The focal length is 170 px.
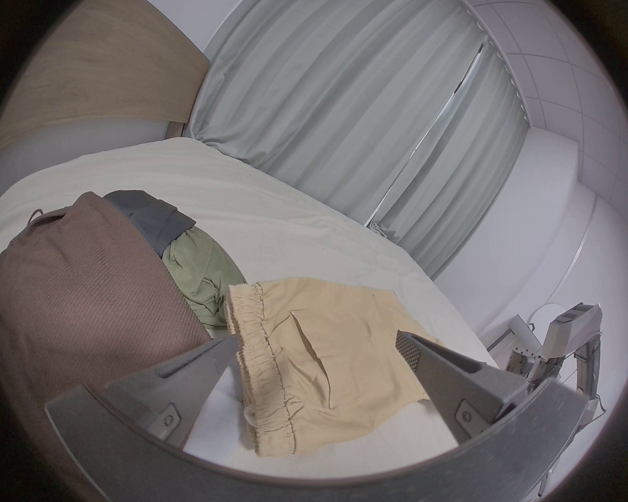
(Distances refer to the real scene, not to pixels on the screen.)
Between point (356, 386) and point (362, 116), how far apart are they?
1.253m

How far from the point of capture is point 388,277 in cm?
61.0

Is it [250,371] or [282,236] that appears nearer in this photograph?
[250,371]

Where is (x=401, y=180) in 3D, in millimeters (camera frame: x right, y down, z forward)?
(673, -548, 1157)

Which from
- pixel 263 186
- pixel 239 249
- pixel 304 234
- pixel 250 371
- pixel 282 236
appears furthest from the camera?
pixel 263 186

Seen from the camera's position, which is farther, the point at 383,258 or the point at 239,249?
the point at 383,258

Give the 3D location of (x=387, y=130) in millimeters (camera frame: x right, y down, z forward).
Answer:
(489, -810, 931)

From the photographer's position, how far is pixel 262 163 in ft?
3.141

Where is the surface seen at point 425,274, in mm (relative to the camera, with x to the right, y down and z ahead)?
(870, 182, 1176)

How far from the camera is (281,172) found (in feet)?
3.326

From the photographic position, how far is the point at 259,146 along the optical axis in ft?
2.855

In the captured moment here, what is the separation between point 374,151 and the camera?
39.91 inches

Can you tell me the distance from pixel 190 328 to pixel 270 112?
3.609 feet

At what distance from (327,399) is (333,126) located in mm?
1191

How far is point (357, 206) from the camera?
1.252m

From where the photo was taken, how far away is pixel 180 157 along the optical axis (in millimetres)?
460

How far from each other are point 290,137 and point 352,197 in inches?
23.69

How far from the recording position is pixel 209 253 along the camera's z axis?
196 mm

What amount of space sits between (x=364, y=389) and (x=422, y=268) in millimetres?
1923

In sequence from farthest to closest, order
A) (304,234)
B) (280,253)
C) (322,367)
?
1. (304,234)
2. (280,253)
3. (322,367)

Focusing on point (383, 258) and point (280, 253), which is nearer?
point (280, 253)

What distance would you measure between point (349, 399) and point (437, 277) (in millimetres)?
2212

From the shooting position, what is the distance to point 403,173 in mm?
1123
